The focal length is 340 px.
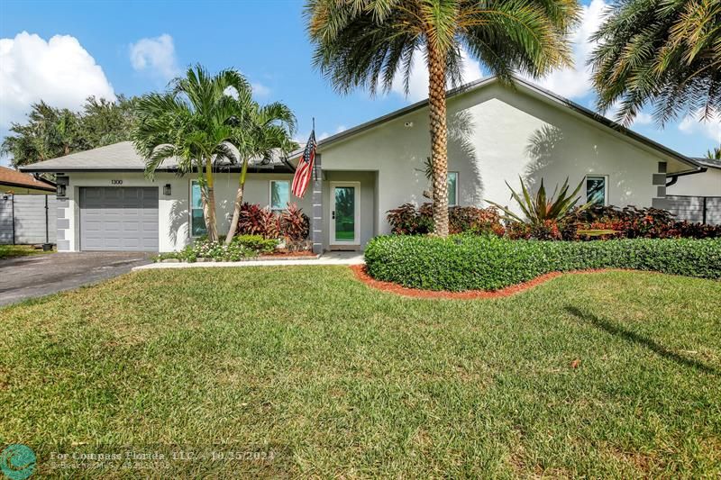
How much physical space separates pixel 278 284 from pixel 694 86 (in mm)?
13456

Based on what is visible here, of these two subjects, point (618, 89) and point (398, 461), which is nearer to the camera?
point (398, 461)

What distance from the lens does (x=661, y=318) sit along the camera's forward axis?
4.99m

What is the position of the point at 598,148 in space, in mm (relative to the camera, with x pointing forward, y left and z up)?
(10953, -7774, 2998)

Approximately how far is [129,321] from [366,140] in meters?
7.93

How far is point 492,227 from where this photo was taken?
32.5ft

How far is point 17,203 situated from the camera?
15477 millimetres

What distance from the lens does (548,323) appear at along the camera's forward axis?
4844 mm

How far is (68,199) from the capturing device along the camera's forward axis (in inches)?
506

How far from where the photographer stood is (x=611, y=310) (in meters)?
5.39

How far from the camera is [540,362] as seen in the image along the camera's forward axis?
144 inches

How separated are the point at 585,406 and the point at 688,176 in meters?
18.3

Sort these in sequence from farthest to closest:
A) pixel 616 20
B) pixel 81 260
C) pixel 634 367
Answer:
pixel 81 260 → pixel 616 20 → pixel 634 367

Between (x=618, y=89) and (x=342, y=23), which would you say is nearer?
(x=342, y=23)

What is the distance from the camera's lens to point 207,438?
249 centimetres

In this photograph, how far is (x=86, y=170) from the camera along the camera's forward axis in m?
12.3

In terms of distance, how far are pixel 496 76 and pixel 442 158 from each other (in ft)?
12.8

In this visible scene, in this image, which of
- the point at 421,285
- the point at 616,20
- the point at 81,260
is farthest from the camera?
the point at 81,260

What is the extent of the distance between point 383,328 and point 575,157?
9.95 m

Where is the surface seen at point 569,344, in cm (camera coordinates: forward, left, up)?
(411, -255, -128)

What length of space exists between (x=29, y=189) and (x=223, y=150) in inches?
669

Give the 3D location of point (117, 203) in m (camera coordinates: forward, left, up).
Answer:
(13.10, 9.48, 1.41)

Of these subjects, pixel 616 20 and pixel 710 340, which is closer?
pixel 710 340
